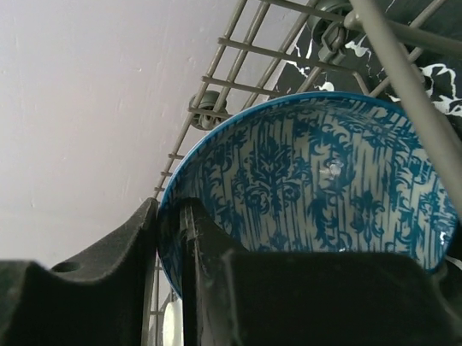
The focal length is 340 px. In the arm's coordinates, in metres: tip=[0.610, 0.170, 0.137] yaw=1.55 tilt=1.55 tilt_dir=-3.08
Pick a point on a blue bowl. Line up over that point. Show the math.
Blue bowl: at (309, 172)
Where the gripper would land: (377, 227)
Offset right in the image ≈ 0.002 m
Offset up in the image ≈ 0.027 m
Image right, in the arm's axes = (cos(yaw), sin(yaw)) = (cos(1.55), sin(1.55)) = (0.021, 1.000)
Image up, in the arm's axes = (-sin(yaw), cos(yaw)) = (-1.000, 0.021)
Move = offset right × image right + offset up × image up = 0.002 × (0.021, 1.000) + 0.027 × (-1.000, 0.021) = (-0.027, 0.003) m
Target = tip + move = (0.610, 0.170) + (-0.027, 0.003) = (0.583, 0.173) m
Length of the move = √((-0.027)² + 0.003²) = 0.027 m
Lined up before the move (within 0.02 m)? 0.027 ≥ 0.02, so no
